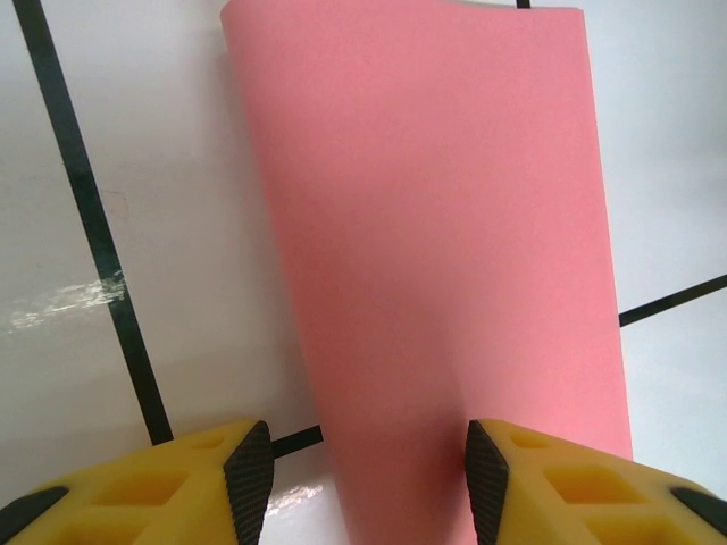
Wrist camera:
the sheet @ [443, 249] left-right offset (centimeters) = 1.5 right
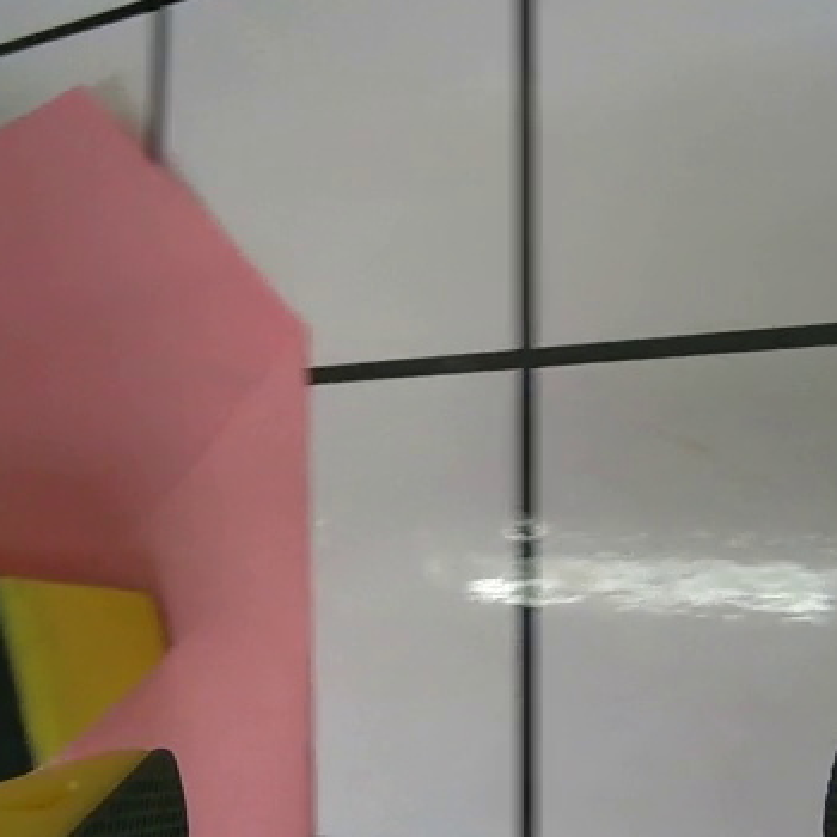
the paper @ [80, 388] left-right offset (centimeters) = 10.5 left
